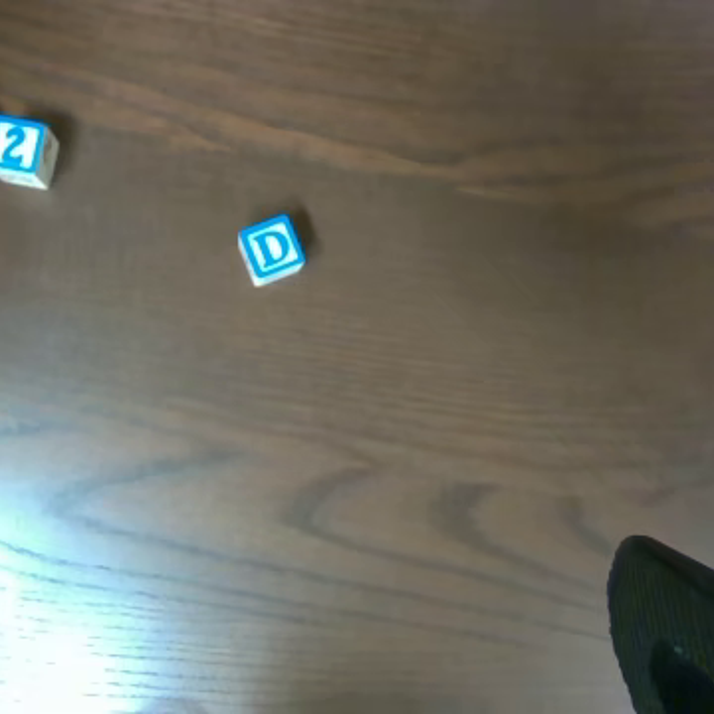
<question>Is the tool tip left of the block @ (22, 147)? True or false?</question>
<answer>False</answer>
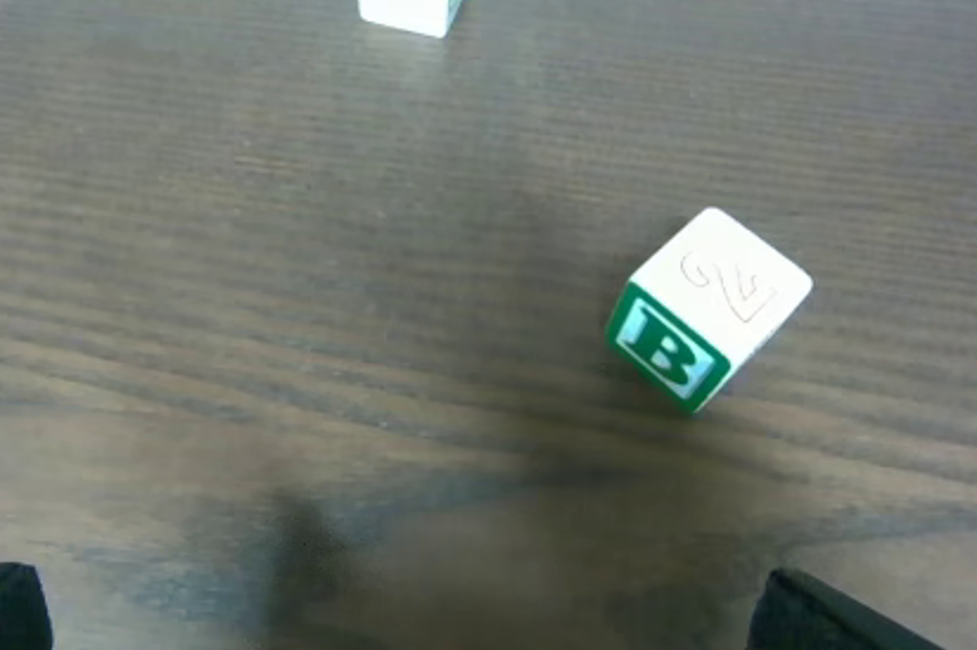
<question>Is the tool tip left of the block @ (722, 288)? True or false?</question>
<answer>True</answer>
